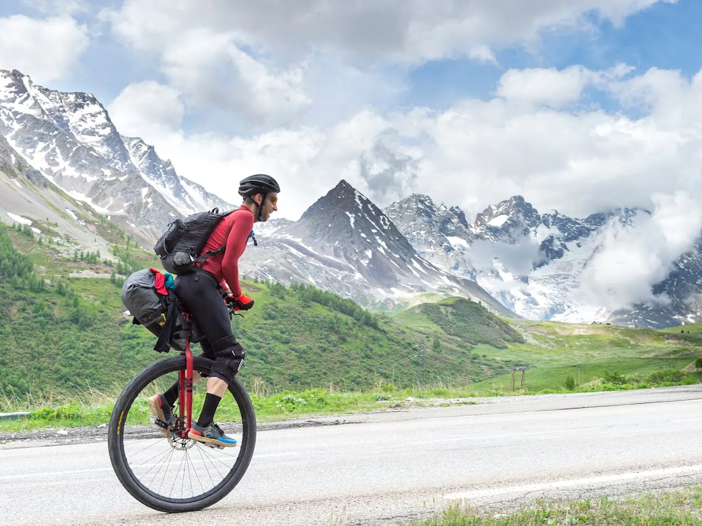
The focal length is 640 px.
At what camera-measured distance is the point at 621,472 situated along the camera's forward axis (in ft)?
25.1

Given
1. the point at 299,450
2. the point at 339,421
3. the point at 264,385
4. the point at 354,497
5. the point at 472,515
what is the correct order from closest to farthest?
the point at 472,515 → the point at 354,497 → the point at 299,450 → the point at 339,421 → the point at 264,385

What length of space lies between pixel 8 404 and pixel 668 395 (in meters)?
19.6

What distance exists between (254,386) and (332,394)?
8.39 ft

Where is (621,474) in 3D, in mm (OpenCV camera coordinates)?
(3232, 2525, 7564)

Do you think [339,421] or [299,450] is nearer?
[299,450]

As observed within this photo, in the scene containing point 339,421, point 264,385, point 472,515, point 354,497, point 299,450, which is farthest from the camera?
point 264,385

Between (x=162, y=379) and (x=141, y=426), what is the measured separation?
59 centimetres

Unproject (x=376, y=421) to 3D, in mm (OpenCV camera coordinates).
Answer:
(565, 3478, 13929)

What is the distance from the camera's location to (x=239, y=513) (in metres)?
5.58

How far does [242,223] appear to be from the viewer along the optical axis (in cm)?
578

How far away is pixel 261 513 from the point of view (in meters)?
5.58

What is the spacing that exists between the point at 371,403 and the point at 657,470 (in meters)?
11.8

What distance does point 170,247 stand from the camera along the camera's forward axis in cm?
579

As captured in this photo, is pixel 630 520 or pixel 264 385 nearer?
pixel 630 520

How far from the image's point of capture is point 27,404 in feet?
52.4

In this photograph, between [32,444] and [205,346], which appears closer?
[205,346]

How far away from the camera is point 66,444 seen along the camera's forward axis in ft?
34.8

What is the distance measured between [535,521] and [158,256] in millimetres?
4049

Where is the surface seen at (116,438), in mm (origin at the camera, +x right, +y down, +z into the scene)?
(-2003, 1499, 5475)

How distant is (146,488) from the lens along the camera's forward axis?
5581 millimetres

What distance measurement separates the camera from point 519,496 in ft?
20.8

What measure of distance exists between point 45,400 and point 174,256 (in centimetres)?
1339
